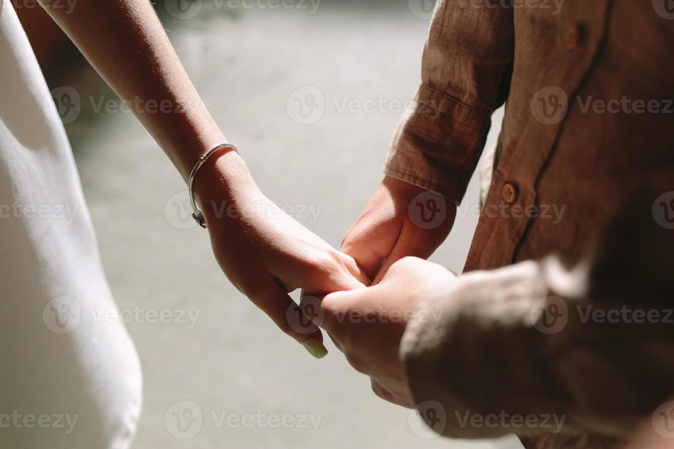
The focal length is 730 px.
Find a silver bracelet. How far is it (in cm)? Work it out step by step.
Location: (193, 173)
Opposite edges: (192, 217), (219, 143)
Span in the image = sqrt((219 - 192)**2 + (217 - 143)**2) = 79 px
True span ~ 6.3 cm
Distance = focal length * true span / span in the image = 730 * 6.3 / 79 = 58.2 cm
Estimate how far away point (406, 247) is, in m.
0.588
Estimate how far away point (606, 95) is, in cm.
42.0
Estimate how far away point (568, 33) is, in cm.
43.0
